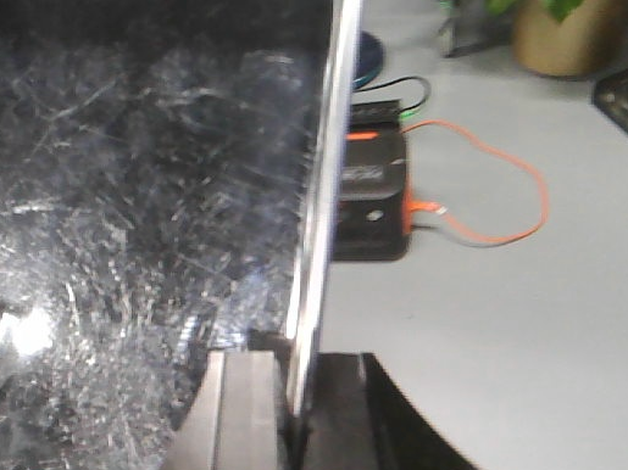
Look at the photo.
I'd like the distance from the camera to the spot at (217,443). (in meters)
The spot at (217,443) sits about 0.087 m away.
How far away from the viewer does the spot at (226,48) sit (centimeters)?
Estimated at 16.6 cm.
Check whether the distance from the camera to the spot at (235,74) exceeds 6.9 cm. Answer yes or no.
Yes
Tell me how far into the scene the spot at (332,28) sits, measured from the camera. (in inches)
It's roughly 4.8 in from the lens.
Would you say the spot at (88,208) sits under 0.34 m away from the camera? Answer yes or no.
Yes
